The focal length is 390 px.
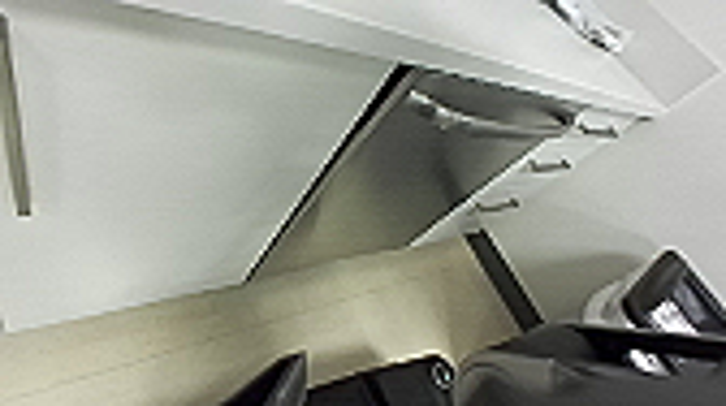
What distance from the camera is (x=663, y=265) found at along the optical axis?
104.9 centimetres

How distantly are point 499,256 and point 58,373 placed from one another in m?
1.484

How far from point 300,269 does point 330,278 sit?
0.174 m

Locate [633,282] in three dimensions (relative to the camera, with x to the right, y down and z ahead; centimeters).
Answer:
(71.8, 21.3, 104.1)

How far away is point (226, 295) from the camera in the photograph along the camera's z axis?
1.065 m

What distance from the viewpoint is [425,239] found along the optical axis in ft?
4.777

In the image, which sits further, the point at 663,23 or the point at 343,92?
the point at 663,23

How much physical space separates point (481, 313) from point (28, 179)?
1471mm

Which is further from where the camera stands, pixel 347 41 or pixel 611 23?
pixel 611 23

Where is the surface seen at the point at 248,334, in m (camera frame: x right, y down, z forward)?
(-0.301, 0.348, 1.033)

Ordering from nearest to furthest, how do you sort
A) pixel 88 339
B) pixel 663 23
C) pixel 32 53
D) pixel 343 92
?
pixel 32 53 → pixel 343 92 → pixel 88 339 → pixel 663 23

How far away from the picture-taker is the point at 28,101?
363 millimetres

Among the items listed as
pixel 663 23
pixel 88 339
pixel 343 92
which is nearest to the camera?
pixel 343 92

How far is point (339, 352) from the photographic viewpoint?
1137 mm

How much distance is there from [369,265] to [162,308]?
0.672 metres

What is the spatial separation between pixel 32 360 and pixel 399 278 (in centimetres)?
102.7

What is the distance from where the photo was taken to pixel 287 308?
1.132 m

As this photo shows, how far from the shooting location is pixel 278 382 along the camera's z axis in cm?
10.8

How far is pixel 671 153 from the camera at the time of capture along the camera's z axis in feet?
3.983

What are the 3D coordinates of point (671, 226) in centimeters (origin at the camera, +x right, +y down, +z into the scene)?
(97.6, 7.5, 123.6)

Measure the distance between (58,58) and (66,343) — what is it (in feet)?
2.500

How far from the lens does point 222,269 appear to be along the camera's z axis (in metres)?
0.900

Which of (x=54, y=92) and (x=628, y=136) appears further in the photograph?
(x=628, y=136)
